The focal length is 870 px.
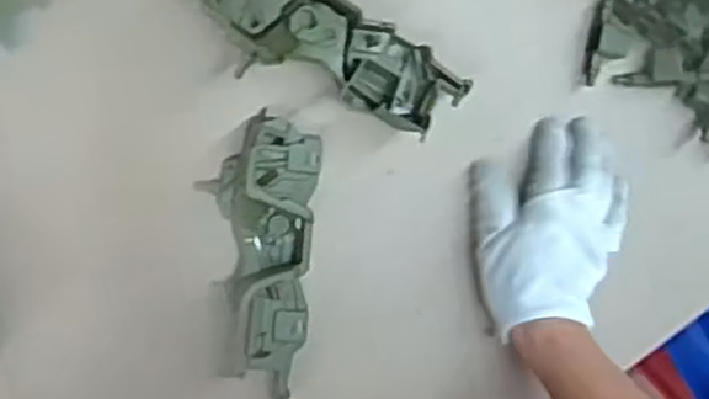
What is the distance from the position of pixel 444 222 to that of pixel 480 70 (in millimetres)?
116

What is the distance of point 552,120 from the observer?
0.639m

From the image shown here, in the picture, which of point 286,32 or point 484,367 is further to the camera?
point 484,367

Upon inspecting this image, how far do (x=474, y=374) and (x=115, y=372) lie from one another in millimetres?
254

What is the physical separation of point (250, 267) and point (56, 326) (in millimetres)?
140

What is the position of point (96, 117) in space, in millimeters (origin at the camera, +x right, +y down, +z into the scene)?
(-181, -58, 603)

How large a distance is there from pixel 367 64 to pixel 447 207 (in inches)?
4.84

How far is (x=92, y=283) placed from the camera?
603mm

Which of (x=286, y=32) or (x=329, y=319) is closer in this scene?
(x=286, y=32)

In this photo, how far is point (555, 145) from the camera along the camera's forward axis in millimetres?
628

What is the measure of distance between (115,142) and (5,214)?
0.292ft

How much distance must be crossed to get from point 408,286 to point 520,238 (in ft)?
0.296

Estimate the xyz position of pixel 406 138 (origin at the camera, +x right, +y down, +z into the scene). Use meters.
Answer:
(0.038, -0.044, 0.630)

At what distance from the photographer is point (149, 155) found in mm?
614

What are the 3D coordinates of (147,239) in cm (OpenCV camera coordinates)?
(-14.8, 2.8, 61.4)

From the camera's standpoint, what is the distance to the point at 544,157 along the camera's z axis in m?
0.627

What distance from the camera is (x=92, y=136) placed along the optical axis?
603mm

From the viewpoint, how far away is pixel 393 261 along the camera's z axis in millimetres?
634

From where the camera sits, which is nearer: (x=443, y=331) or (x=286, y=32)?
(x=286, y=32)

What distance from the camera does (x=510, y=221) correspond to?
601mm

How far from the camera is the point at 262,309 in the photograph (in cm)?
61.4
